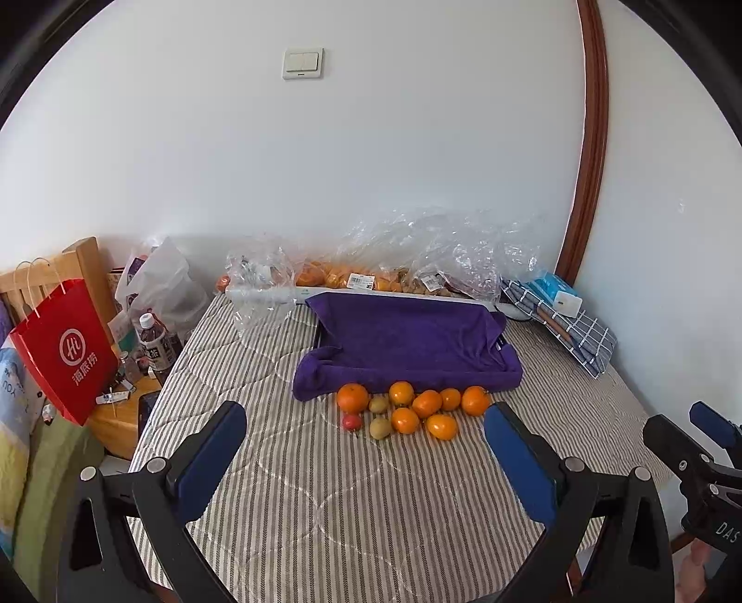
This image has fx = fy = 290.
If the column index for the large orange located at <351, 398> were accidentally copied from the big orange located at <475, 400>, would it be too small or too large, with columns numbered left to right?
too large

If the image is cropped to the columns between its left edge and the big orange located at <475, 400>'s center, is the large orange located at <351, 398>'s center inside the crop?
yes

